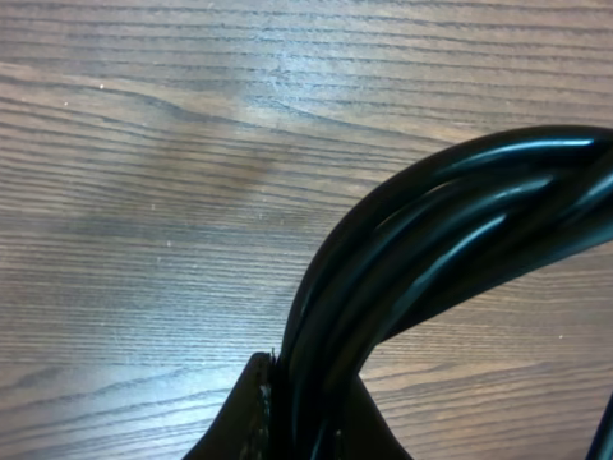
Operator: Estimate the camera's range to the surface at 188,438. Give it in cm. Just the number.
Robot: 27.1
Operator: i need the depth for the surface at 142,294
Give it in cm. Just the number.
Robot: 23.9
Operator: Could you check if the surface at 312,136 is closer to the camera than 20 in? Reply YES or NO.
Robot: YES
